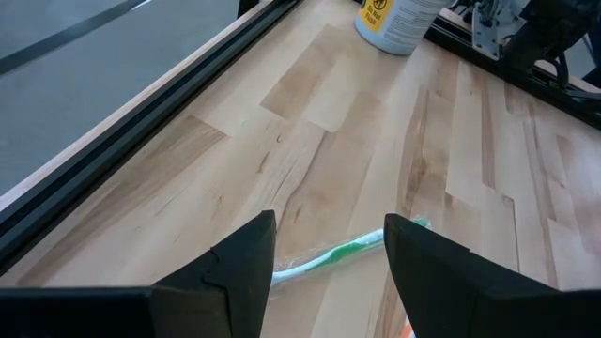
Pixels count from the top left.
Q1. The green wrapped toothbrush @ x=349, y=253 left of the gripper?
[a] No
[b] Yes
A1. [a]

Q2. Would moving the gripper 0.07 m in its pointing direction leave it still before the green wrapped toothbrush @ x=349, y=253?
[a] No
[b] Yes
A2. [b]

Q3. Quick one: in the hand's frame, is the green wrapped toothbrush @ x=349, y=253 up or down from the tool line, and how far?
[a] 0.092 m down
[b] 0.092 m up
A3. [a]

